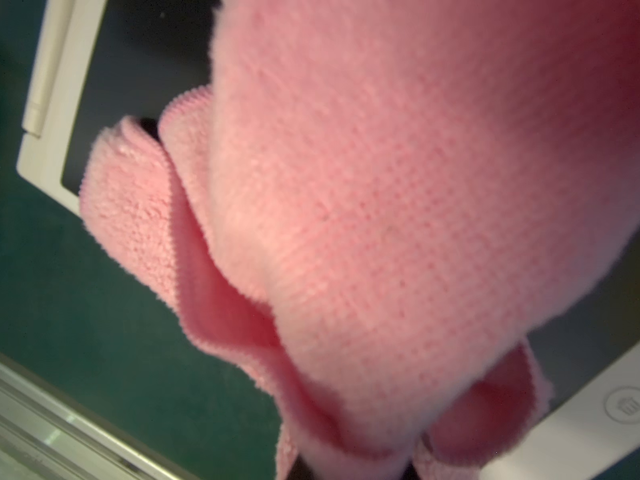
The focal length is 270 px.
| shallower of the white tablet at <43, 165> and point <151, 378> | white tablet at <43, 165> |
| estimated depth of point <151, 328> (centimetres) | 14.0 |
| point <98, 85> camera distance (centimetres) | 10.6 |
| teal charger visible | NO |
